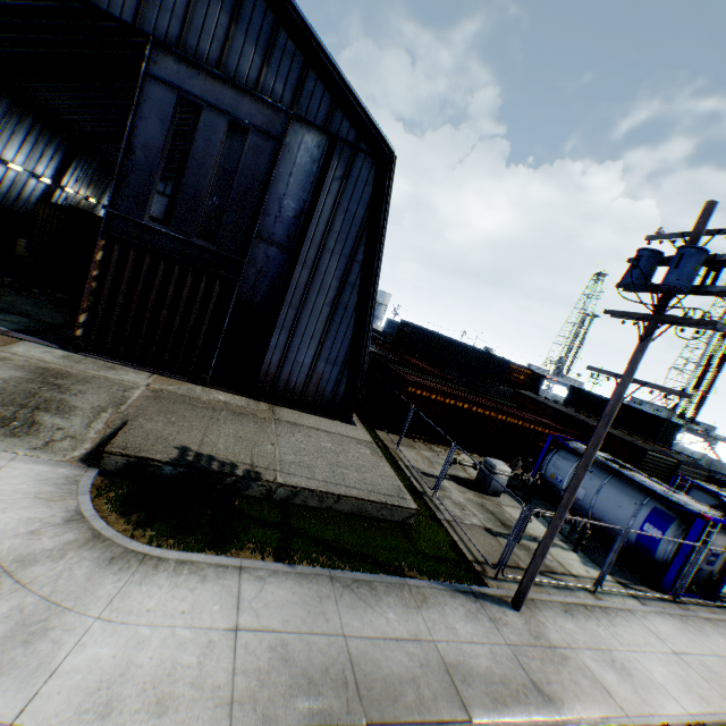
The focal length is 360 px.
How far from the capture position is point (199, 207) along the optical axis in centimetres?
1280

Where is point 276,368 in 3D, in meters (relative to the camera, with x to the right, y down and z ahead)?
(-3.59, 0.21, 15.02)

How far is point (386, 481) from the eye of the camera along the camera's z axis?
1181 centimetres

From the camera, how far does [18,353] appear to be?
11.1m

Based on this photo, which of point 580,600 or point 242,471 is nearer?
point 242,471

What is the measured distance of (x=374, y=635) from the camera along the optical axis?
6.57 m

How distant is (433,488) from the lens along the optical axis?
520 inches

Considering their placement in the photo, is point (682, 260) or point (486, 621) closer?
point (682, 260)

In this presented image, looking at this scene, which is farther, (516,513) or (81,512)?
(516,513)

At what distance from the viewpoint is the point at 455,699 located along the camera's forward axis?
19.5ft

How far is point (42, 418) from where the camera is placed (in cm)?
876

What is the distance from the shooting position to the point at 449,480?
15.4 meters

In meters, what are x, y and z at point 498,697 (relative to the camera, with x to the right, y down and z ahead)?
(2.35, 5.78, 6.28)

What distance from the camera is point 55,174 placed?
35.2m

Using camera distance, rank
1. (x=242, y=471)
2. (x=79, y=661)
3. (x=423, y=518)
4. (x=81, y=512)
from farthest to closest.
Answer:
1. (x=423, y=518)
2. (x=242, y=471)
3. (x=81, y=512)
4. (x=79, y=661)

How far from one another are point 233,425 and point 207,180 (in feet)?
28.0

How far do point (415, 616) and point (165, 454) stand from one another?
22.0 feet

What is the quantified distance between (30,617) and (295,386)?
35.9 feet

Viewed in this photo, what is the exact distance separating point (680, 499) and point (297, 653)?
15.1 meters

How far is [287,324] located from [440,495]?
8898mm

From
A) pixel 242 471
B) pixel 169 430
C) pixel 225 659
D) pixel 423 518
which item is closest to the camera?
pixel 225 659

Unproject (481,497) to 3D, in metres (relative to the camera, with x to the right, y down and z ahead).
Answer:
(4.86, 5.51, 14.88)

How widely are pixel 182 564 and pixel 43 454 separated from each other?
4306mm
